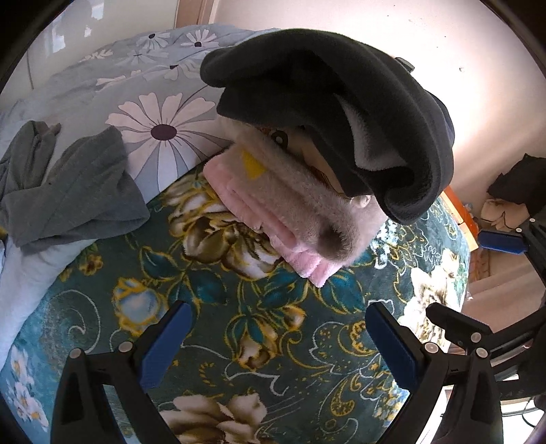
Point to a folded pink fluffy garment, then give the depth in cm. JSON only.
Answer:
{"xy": [287, 208], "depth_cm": 19.5}

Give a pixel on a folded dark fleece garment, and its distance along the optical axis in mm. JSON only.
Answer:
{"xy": [328, 113], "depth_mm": 105}

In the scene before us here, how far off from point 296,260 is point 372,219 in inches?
3.92

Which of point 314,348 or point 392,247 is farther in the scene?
point 392,247

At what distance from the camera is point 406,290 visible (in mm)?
305

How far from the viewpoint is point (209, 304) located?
0.23 metres

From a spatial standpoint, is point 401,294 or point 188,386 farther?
point 401,294

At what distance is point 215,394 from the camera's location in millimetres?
186

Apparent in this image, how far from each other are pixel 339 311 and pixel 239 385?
162 mm

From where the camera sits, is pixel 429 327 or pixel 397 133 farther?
pixel 429 327

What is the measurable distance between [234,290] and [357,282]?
6.94 inches

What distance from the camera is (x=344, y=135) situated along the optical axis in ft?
0.35

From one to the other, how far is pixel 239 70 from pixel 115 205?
0.625 feet

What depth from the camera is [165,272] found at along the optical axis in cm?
22.8

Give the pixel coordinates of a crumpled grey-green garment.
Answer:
(68, 191)

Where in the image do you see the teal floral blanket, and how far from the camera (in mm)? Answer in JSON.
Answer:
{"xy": [222, 342], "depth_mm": 215}

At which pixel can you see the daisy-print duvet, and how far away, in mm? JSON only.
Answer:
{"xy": [160, 113], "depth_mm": 258}

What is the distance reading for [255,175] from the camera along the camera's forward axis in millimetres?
202

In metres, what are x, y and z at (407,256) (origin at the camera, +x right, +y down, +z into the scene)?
(0.250, 0.035, 0.333)

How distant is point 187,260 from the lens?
24.2cm

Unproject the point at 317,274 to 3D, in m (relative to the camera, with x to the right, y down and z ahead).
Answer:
(0.053, 0.046, 0.254)

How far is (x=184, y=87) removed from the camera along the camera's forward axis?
0.967 feet
